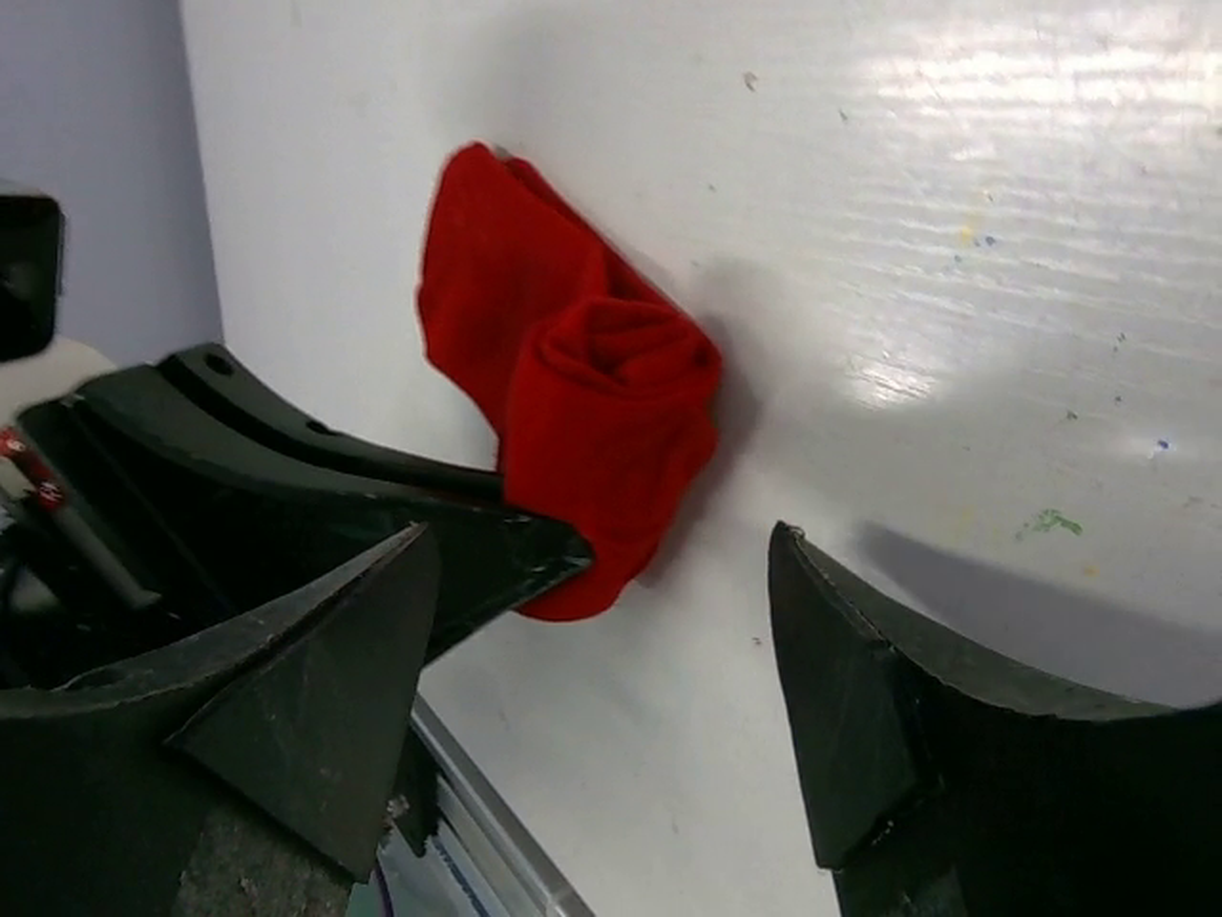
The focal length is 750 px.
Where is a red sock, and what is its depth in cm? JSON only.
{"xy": [592, 377], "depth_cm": 16.3}
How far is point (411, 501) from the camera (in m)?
0.183
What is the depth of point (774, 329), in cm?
16.0
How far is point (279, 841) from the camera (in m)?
0.083
